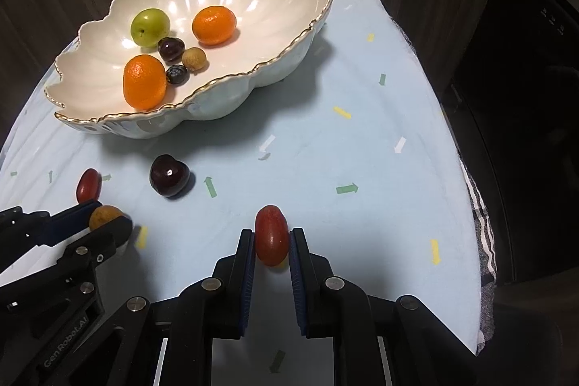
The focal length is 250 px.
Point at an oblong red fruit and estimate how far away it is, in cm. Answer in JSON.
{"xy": [272, 235], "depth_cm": 11.2}
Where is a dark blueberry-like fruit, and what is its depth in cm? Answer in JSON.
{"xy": [177, 73], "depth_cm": 20.1}
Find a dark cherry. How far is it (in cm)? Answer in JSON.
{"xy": [171, 48], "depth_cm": 21.1}
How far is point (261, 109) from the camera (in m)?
0.191
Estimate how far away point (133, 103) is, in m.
0.181
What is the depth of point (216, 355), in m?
0.114
